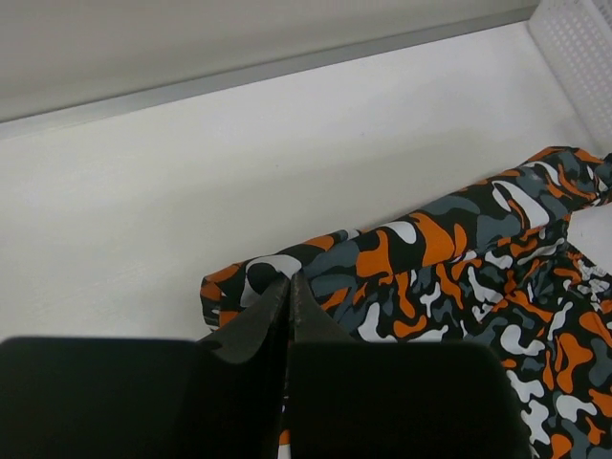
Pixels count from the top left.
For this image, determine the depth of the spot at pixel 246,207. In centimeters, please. 39.8 centimeters
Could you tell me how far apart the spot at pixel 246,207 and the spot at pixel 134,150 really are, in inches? 5.0 inches
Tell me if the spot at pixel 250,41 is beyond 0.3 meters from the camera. Yes
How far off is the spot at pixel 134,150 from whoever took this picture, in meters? 0.378 meters
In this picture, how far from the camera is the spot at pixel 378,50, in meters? 0.519 meters
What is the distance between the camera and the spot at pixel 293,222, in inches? 16.2 inches
